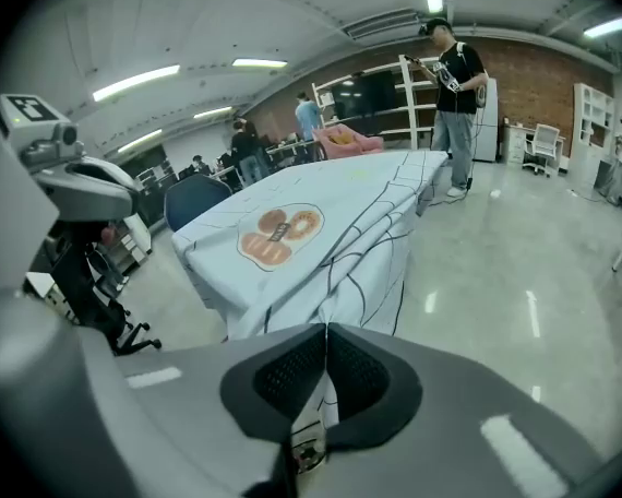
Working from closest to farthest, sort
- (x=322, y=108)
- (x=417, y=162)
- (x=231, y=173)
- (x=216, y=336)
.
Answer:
(x=417, y=162)
(x=216, y=336)
(x=322, y=108)
(x=231, y=173)

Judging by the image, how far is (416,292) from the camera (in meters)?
0.72

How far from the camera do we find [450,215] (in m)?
1.06

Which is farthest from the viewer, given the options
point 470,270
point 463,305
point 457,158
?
point 457,158

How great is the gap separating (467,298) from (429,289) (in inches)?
7.84

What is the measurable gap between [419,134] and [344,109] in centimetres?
160.9

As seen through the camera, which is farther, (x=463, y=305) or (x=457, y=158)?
(x=457, y=158)

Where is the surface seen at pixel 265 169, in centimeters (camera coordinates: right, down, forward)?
(-104.7, -176.8, 346.2)

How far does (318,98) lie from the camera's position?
2.87 metres

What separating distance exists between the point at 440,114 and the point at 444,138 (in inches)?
9.00

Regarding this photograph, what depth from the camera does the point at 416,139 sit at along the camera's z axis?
2.29 m

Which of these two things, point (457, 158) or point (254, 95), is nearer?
point (457, 158)

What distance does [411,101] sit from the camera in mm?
1891

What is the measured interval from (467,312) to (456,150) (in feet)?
4.54

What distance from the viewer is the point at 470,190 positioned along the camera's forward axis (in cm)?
123.2

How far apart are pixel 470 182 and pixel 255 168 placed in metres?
3.67

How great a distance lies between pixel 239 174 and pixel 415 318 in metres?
3.94

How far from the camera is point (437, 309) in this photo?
0.61 metres

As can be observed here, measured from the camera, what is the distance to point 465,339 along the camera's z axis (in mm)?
461

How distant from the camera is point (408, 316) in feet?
2.12

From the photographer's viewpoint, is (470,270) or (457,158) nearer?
(470,270)

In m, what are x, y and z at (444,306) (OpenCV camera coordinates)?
(0.617, 0.278, 0.606)

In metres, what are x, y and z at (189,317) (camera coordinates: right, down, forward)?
(-0.932, 0.519, 1.078)
